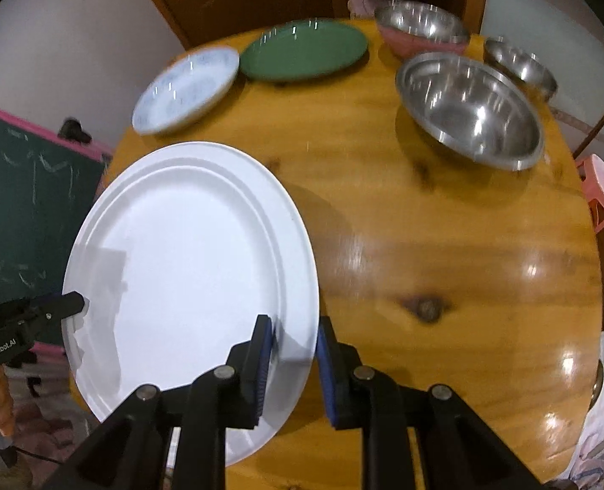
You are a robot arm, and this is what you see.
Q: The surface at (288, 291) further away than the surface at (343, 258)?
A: no
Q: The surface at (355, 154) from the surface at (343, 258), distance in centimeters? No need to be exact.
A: 10
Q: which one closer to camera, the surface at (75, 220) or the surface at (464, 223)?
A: surface at (464, 223)
